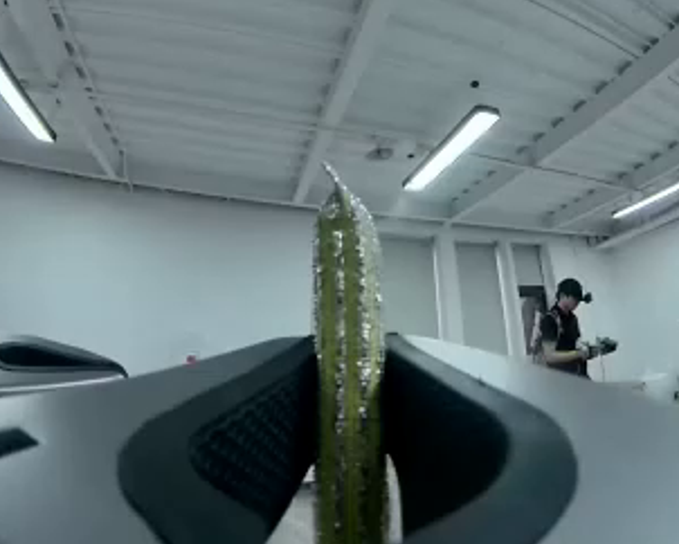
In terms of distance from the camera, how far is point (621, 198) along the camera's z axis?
3.37 metres

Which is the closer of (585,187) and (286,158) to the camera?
(286,158)

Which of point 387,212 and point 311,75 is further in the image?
point 387,212

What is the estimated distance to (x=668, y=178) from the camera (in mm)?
2843

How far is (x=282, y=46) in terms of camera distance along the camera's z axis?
1.69m

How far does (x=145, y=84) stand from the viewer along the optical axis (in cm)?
200.5

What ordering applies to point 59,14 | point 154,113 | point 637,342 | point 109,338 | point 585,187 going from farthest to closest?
1. point 637,342
2. point 585,187
3. point 109,338
4. point 154,113
5. point 59,14

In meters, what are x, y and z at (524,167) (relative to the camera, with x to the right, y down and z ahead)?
(1.688, -0.873, 2.729)

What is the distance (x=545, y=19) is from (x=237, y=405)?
222.7cm

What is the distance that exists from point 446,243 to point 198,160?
304.8 centimetres

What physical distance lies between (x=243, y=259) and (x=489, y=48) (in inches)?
114.26

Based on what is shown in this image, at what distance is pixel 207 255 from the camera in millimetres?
3389

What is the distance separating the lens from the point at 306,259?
3.66m

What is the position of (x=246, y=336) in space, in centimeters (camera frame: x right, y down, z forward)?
(-89.3, 63.8, 334.8)

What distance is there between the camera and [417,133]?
100.18 inches

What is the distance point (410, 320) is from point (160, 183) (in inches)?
121.68

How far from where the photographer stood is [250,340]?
3.35m
